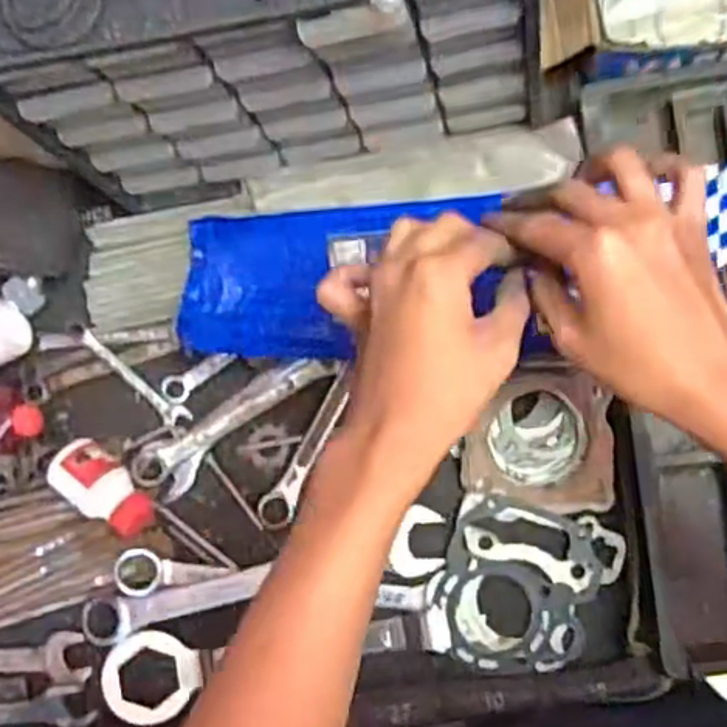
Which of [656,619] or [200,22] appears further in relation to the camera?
[656,619]

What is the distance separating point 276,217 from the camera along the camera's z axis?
0.610 m

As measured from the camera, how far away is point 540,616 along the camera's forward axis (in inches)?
21.92

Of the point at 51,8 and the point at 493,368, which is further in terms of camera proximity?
the point at 51,8

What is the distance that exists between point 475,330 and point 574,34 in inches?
10.22

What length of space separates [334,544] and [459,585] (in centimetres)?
20.5

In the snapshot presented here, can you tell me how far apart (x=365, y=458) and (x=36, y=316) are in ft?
1.128

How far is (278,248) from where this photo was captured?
606 millimetres

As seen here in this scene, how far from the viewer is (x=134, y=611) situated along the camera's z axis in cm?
58.8

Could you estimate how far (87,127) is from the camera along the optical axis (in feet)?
1.729

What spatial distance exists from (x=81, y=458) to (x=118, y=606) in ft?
0.343

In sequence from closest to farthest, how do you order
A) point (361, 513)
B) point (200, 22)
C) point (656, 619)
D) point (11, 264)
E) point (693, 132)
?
point (361, 513), point (200, 22), point (656, 619), point (693, 132), point (11, 264)

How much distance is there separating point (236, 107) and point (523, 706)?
1.320 ft

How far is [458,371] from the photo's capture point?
401 millimetres

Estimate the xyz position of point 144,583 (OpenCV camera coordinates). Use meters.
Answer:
(-0.152, 0.156, 0.610)

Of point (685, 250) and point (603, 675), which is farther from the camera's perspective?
point (603, 675)

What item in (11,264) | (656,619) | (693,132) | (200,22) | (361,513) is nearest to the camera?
(361,513)

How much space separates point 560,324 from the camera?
16.51 inches

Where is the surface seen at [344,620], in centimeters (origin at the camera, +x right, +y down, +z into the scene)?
(-0.8, 11.6, 38.2)

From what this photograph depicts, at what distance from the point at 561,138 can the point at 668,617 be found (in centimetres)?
31.4

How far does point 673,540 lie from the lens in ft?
1.732

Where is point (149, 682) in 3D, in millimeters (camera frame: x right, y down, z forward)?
(-146, 221, 594)

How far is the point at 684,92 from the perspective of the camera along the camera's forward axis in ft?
1.913
